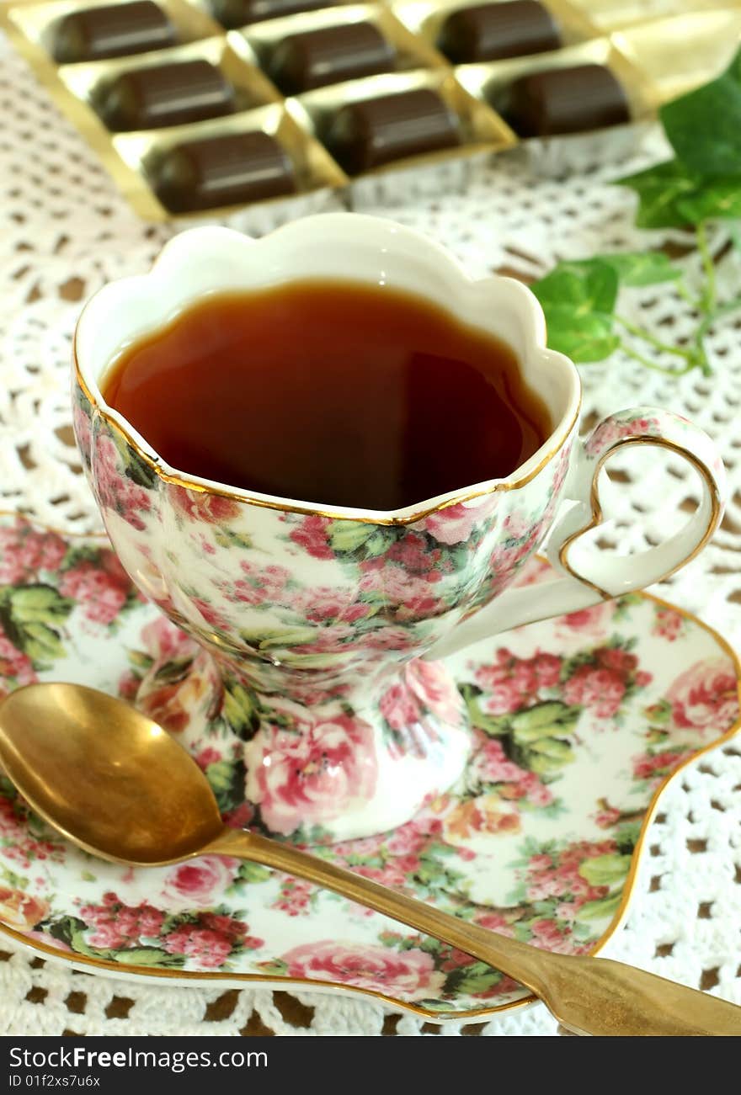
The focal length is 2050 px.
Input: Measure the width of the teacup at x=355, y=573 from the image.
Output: 10 cm.
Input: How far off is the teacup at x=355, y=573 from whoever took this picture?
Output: 31 cm.
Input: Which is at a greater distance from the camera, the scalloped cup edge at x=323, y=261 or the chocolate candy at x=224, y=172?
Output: The chocolate candy.
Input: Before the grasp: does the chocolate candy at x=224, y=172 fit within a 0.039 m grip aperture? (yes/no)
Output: Yes.
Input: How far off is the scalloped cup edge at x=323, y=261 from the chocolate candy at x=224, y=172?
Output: 13 cm.
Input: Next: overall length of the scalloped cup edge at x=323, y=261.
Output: 8 cm.
